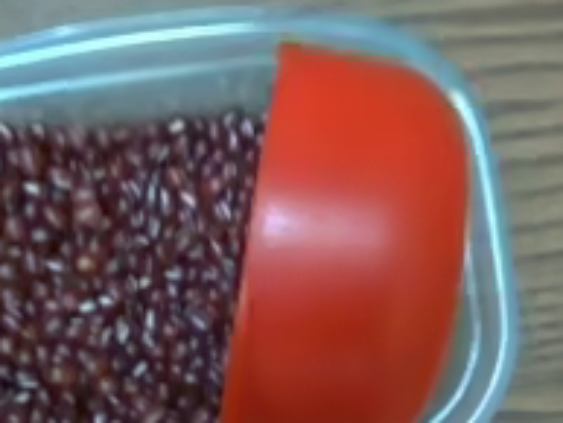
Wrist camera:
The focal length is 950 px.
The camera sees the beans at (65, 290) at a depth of 0.247 m.
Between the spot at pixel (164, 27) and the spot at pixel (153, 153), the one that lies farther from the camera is the spot at pixel (153, 153).
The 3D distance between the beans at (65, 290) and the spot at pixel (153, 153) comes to 0.045 m.
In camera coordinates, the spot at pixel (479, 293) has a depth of 0.229 m.
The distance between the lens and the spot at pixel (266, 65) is 0.236 m.
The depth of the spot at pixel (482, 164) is 0.232 m.
